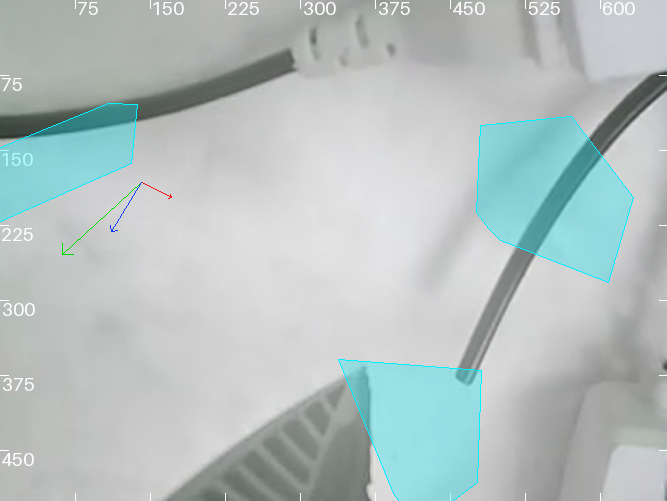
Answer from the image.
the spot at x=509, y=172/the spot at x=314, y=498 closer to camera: the spot at x=314, y=498
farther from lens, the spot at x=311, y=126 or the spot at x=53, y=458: the spot at x=53, y=458
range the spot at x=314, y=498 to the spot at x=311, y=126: 6.1 centimeters
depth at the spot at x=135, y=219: 15.1 centimeters
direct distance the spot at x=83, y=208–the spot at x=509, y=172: 7.3 centimeters
